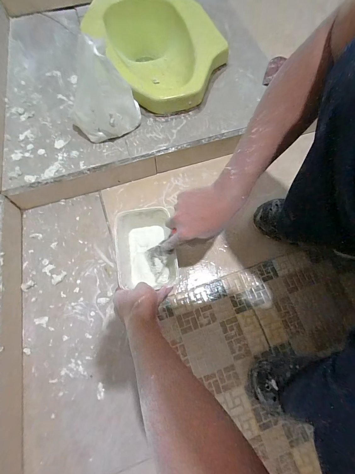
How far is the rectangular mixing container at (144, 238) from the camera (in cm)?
52.9
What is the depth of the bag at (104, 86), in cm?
49.7
